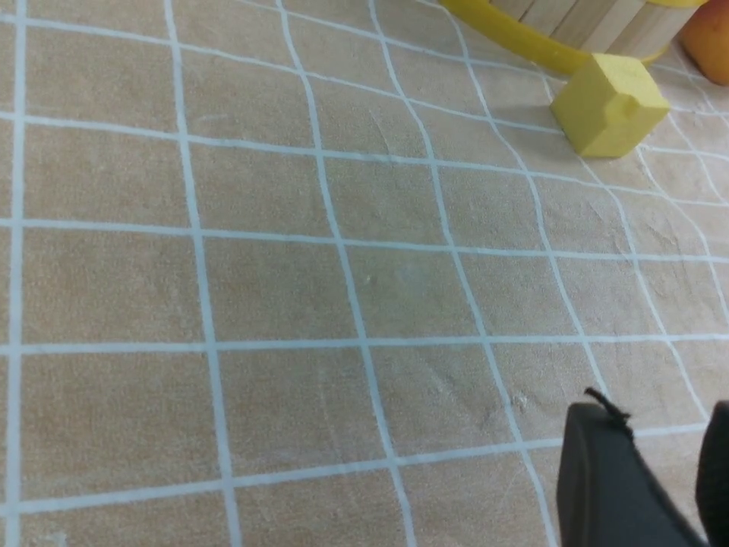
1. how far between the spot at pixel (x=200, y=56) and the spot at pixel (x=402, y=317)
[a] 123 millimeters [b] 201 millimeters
a
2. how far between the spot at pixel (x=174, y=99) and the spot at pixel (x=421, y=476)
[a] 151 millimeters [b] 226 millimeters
a
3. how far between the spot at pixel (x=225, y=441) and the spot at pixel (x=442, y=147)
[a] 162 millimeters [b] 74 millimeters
a
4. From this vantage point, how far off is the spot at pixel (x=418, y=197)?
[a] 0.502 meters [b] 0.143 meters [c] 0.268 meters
c
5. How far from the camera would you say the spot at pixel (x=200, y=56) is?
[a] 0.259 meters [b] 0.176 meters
a
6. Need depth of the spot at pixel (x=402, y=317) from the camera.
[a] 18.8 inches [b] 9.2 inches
b
